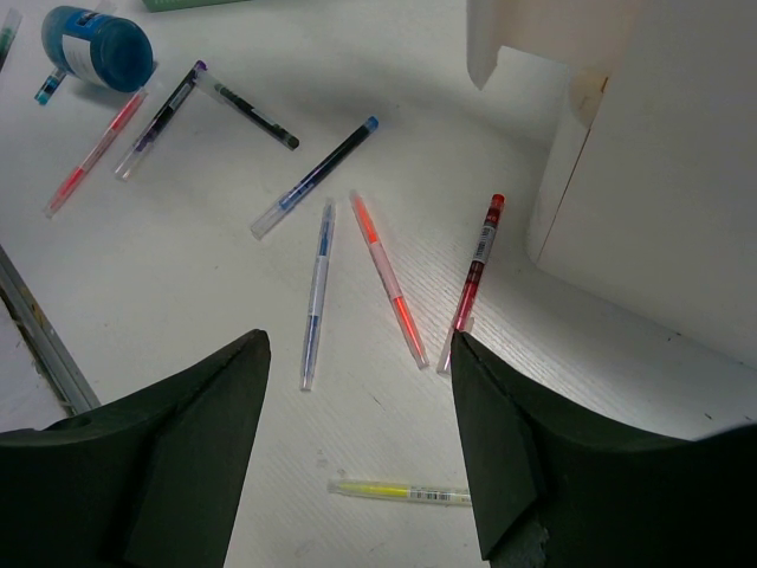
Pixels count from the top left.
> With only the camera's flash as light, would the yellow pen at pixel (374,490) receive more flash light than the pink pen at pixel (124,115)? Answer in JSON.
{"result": "yes"}
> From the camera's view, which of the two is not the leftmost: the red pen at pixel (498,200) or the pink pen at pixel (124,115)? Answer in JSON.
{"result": "the red pen"}
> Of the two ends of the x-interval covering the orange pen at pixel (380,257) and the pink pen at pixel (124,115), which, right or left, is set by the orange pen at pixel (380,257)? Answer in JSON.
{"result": "right"}
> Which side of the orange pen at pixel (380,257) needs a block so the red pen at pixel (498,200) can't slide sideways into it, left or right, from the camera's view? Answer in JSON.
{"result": "right"}
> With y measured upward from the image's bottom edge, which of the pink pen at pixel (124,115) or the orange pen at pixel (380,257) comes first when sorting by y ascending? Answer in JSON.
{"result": "the orange pen"}
